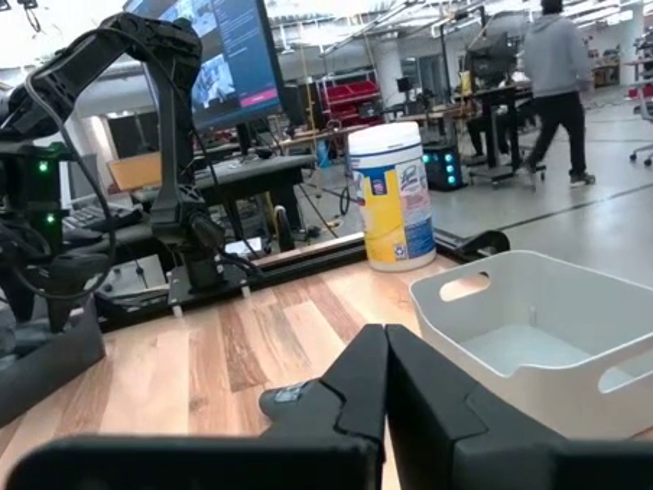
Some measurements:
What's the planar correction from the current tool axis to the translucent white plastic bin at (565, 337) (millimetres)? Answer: 201 right, 165 down
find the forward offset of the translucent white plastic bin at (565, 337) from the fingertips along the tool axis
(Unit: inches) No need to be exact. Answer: 11
